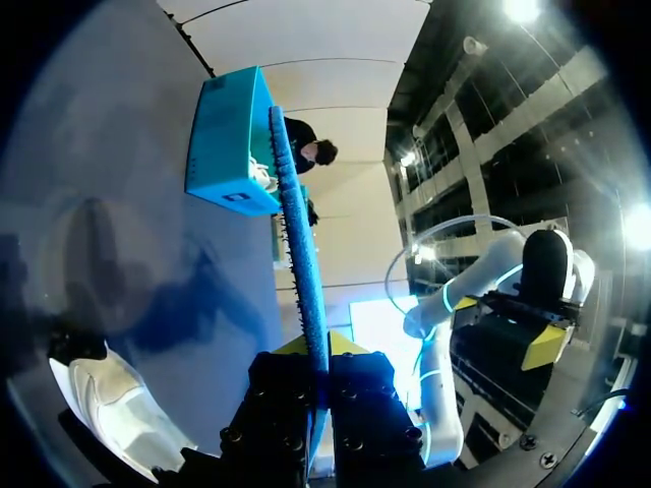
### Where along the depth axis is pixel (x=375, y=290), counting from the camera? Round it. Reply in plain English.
The range from the camera to pixel (x=375, y=290) is 2.3 meters.

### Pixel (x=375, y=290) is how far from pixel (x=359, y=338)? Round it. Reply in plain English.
Pixel (x=359, y=338) and pixel (x=375, y=290) sit about 0.7 meters from each other.

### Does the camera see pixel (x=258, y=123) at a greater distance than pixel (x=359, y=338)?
no

